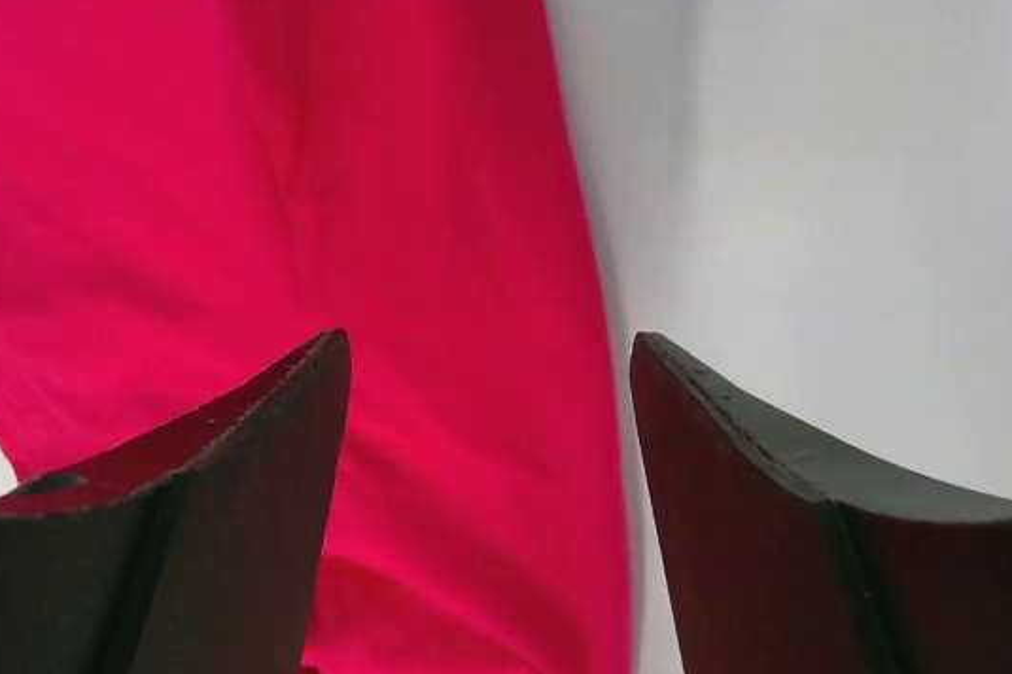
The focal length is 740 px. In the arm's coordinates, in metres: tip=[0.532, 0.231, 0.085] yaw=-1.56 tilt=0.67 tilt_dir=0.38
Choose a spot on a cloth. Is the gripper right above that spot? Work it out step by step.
Cloth: pixel (210, 120)
Where the gripper would land: (548, 264)
Gap right in the picture ~ -0.101 m
Gap up in the picture ~ 0.037 m
Picture right, in the arm's axes = (cos(yaw), sin(yaw)) = (cos(-1.56), sin(-1.56)) = (0.011, -1.000)
Picture up, in the arm's axes = (-sin(yaw), cos(yaw)) = (1.000, 0.011)
Move = gap right * picture right + gap up * picture up = -0.101 * (0.011, -1.000) + 0.037 * (1.000, 0.011) = (0.036, 0.101) m
New position = tip + move = (0.532, 0.231) + (0.036, 0.101) = (0.568, 0.332) m
Length of the move = sqrt(0.036**2 + 0.101**2) = 0.107 m
Lined up (within 0.02 m)? 0.107 >= 0.02, so no
